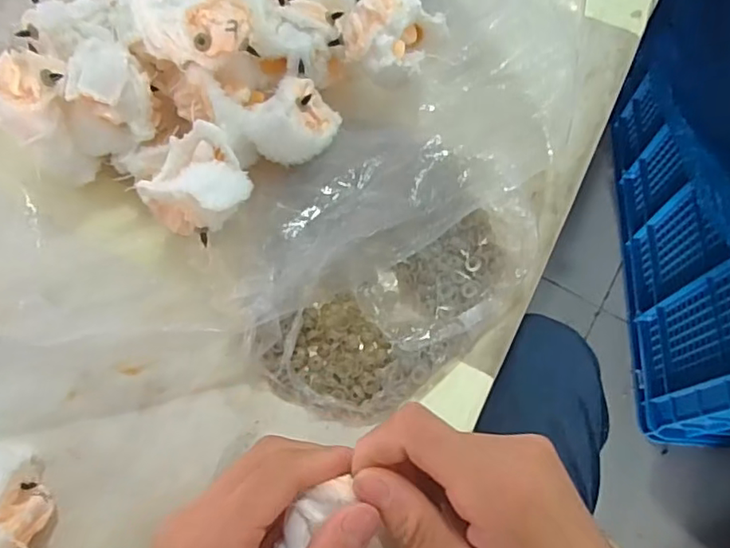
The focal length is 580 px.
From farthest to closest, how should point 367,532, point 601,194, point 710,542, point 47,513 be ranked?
point 601,194, point 710,542, point 47,513, point 367,532

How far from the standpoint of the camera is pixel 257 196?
0.341m

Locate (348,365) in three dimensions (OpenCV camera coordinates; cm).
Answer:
(-0.9, 5.1, 32.1)

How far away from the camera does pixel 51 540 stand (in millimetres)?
293

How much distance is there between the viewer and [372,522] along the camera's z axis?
9.22 inches

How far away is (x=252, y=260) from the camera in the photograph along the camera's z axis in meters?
0.314

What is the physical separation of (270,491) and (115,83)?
0.235 m

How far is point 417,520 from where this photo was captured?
0.747ft

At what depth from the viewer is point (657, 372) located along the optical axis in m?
0.965

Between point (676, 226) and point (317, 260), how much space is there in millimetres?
840

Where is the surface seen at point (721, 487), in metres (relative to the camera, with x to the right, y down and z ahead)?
(0.586, 0.350, 0.948)

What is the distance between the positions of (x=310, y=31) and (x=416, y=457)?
0.252 metres

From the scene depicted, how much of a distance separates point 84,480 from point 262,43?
25.8 centimetres

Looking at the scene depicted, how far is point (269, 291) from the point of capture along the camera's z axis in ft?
0.991

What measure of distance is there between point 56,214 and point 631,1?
1.405 feet

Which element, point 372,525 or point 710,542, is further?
point 710,542

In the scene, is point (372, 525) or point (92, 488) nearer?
point (372, 525)

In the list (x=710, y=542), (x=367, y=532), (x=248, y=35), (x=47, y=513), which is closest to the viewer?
(x=367, y=532)

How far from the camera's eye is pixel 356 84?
38.0 cm

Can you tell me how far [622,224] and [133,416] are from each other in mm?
1026

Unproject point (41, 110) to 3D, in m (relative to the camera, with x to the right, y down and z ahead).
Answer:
(-0.172, -0.087, 0.307)

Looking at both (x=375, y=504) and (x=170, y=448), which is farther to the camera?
(x=170, y=448)

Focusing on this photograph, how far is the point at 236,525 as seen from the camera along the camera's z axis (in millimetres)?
221
